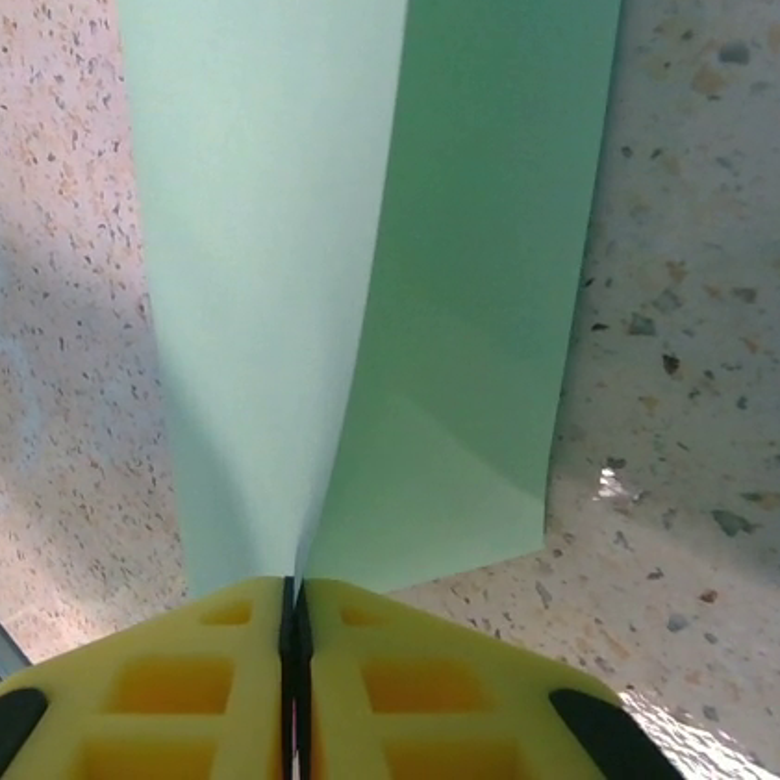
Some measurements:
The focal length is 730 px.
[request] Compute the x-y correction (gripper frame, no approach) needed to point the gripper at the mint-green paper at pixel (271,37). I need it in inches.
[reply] left: 0.1 in and up: 2.6 in
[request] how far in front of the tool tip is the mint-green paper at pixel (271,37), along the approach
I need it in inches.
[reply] 2.2 in
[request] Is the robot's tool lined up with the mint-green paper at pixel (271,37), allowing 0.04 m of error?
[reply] no
